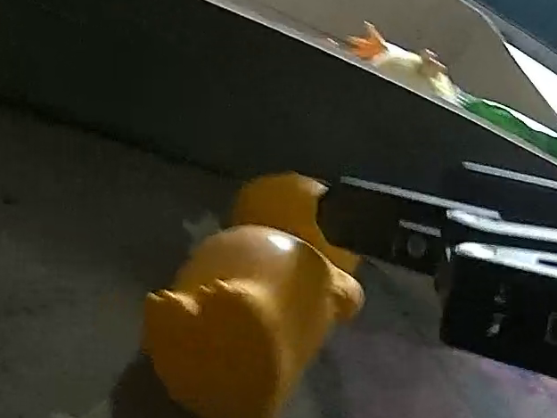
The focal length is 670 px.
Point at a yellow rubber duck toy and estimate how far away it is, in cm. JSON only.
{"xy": [258, 297], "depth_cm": 15.3}
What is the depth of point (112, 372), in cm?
18.9
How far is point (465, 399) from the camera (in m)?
0.247
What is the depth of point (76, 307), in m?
0.198
